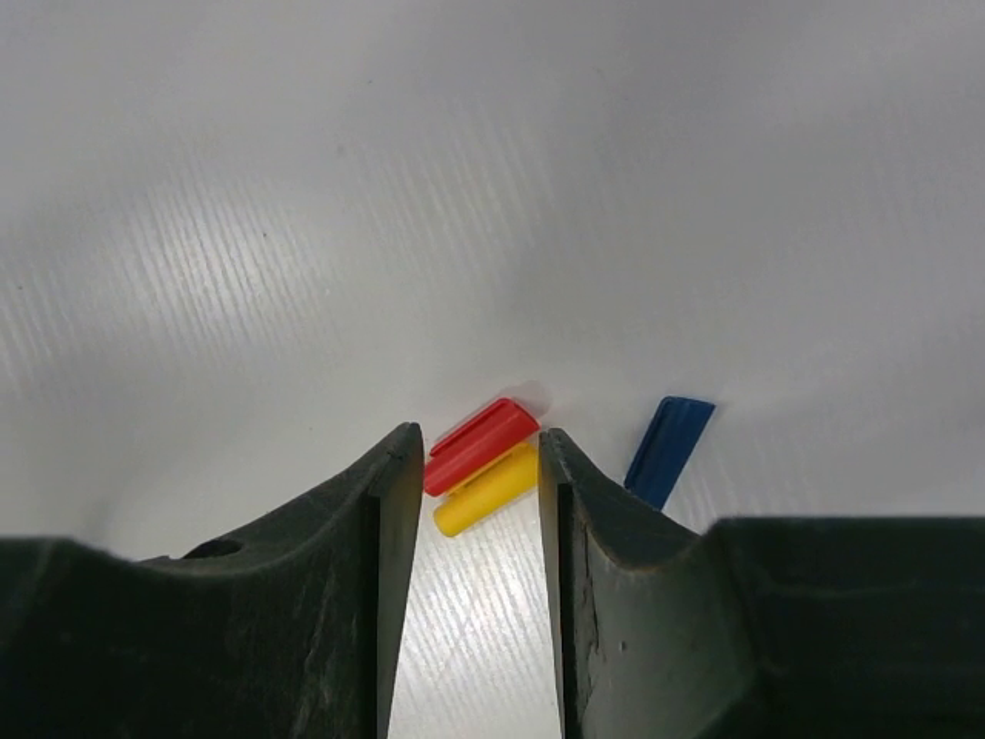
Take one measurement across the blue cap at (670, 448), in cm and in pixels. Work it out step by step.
Real size ≈ 1.4 cm
Opposite edges: (646, 436), (688, 458)
Apparent size = √((688 - 646)² + (458 - 436)²) = 47 px
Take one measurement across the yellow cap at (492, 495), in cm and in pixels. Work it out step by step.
Real size ≈ 1.2 cm
Opposite edges: (479, 475), (501, 507)
Apparent size = √((501 - 479)² + (507 - 475)²) = 39 px
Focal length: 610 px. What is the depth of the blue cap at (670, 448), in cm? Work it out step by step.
Distance = focal length × real size / apparent size = 610 × 1.4 / 47 = 18.2 cm
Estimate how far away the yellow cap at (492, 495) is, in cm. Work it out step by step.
Distance = focal length × real size / apparent size = 610 × 1.2 / 39 = 18.8 cm
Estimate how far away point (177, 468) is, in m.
0.213
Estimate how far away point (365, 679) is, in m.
0.095
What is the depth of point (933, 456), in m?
0.177
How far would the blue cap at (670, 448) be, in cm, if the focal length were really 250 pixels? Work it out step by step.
Distance = focal length × real size / apparent size = 250 × 1.4 / 47 = 7.4 cm
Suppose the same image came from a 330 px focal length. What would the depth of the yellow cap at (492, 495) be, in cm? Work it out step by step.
Distance = focal length × real size / apparent size = 330 × 1.2 / 39 = 10.2 cm
